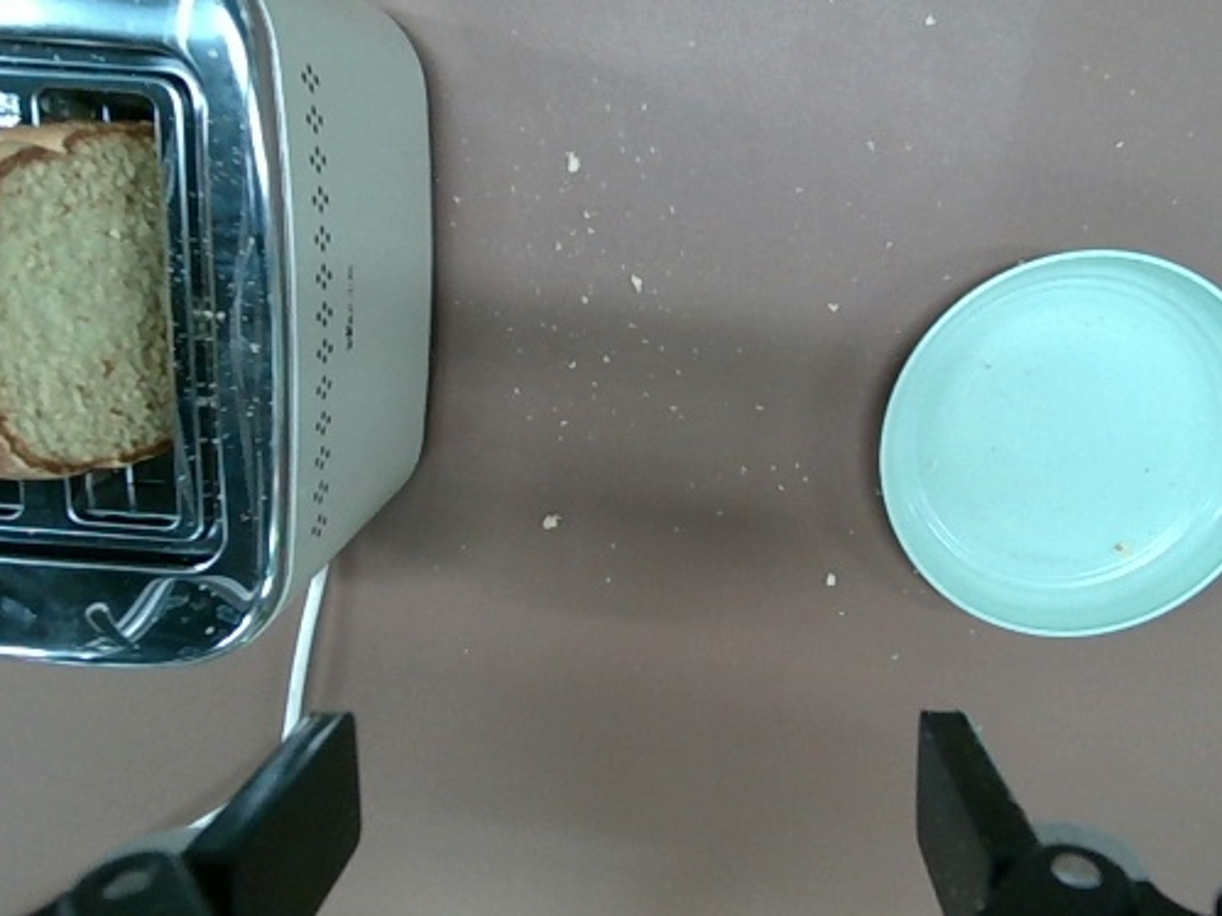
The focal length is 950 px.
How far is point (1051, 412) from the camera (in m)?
0.478
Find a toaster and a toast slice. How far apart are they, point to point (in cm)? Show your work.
Toaster: at (64, 6), depth ~ 27.1 cm
Toast slice: at (42, 324), depth ~ 26.7 cm
Gap in the image plane ~ 9.2 cm
Depth gap = 27.1 - 26.7 = 0.4 cm
Distance = sqrt(gap in the image plane**2 + depth gap**2) = sqrt(9.2**2 + 0.4**2) = 9.2 cm
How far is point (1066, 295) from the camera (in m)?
0.462
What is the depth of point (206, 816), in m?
0.540
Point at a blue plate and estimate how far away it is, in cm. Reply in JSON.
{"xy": [1088, 417], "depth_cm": 47.8}
